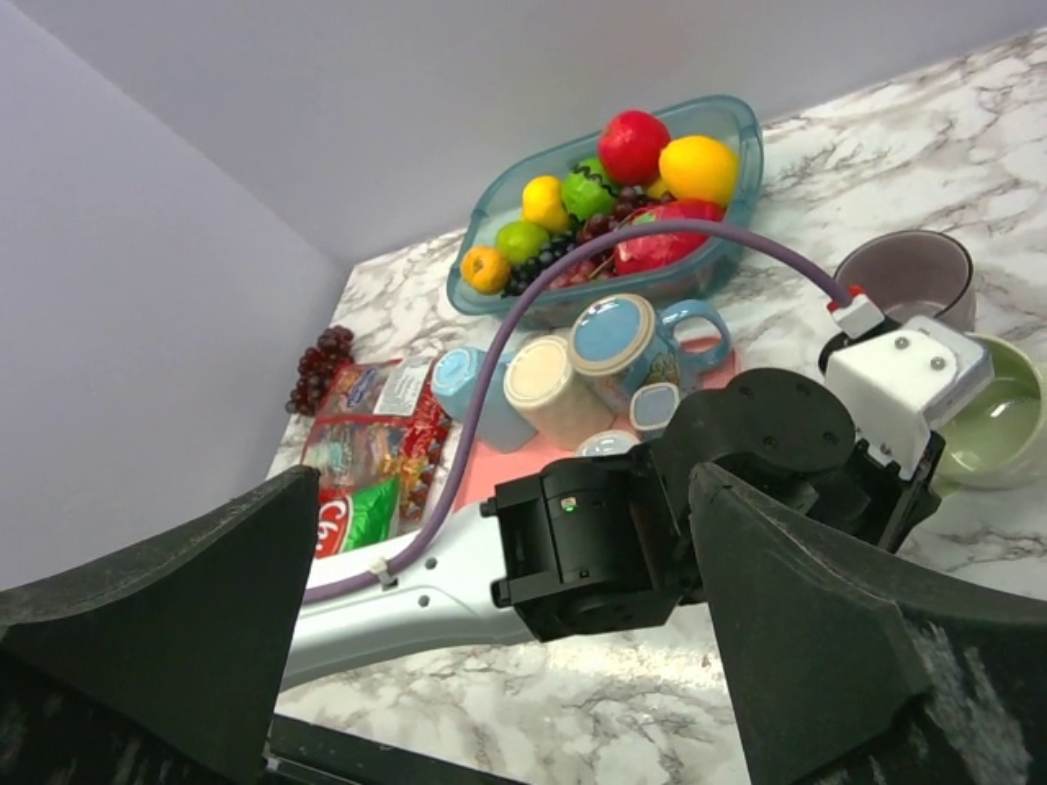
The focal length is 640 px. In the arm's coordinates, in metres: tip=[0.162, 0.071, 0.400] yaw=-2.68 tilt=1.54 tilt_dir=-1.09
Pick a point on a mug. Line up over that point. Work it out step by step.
Mug: pixel (624, 347)
Going straight down, the gripper lands at: (851, 738)
Offset right in the picture ≈ -0.070 m
Offset up in the picture ≈ 0.278 m
Picture right, in the arm's axes = (cos(yaw), sin(yaw)) = (cos(-2.68), sin(-2.68)) = (-0.895, -0.445)
Picture up, in the arm's axes = (-sin(yaw), cos(yaw)) = (0.445, -0.895)
Move = offset right × picture right + offset up × picture up = -0.070 × (-0.895, -0.445) + 0.278 × (0.445, -0.895) = (0.186, -0.218) m
Target = tip + move = (0.162, 0.071) + (0.186, -0.218) = (0.348, -0.147) m
Distance to move = √(0.186² + (-0.218)²) = 0.287 m
Lined up to begin with (within 0.02 m)? 0.287 ≥ 0.02, so no
